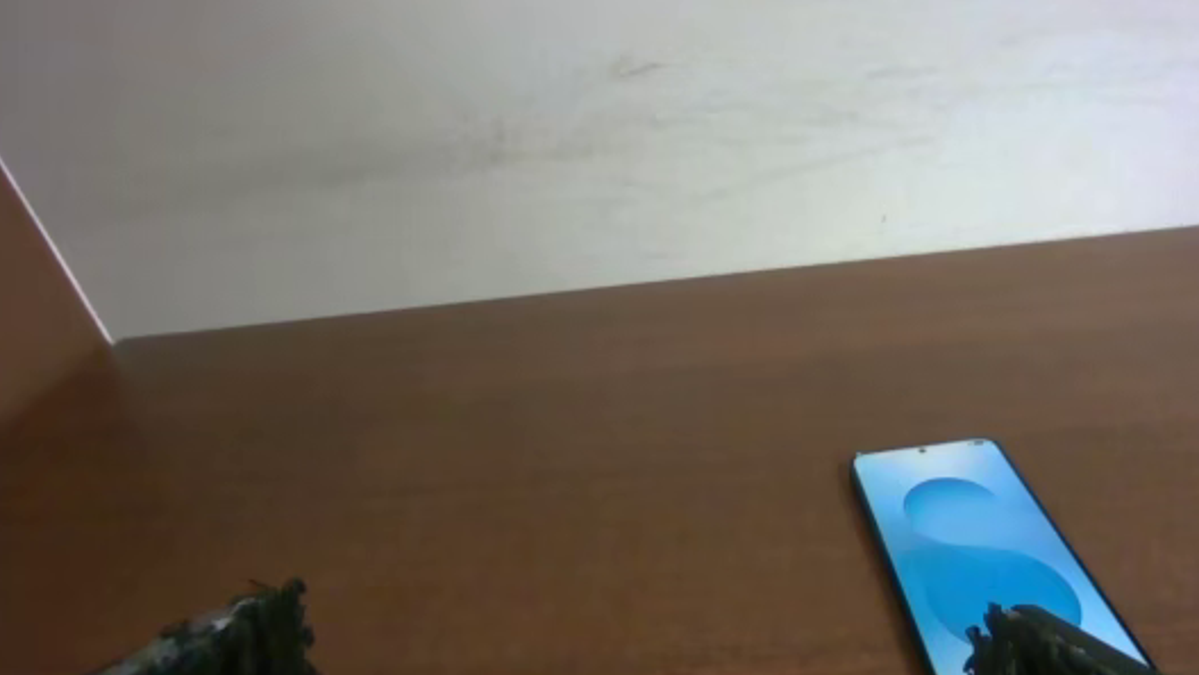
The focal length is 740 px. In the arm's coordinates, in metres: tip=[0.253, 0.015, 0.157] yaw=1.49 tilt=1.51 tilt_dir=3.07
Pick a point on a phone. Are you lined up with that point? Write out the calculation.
Phone: at (977, 548)
Spot straight below the gripper: below the picture
Error right in the picture ~ 0.118 m
Error up in the picture ~ 0.175 m
Picture right, in the arm's axes = (cos(yaw), sin(yaw)) = (cos(1.49), sin(1.49)) = (0.081, 0.997)
Picture up, in the arm's axes = (-sin(yaw), cos(yaw)) = (-0.997, 0.081)
Move = error right * picture right + error up * picture up = 0.118 * (0.081, 0.997) + 0.175 * (-0.997, 0.081) = (-0.165, 0.132) m
Goal = tip + move = (0.253, 0.015) + (-0.165, 0.132) = (0.088, 0.147) m
Length of the move = sqrt((-0.165)**2 + 0.132**2) = 0.211 m
Lined up (within 0.02 m)? 0.211 >= 0.02, so no
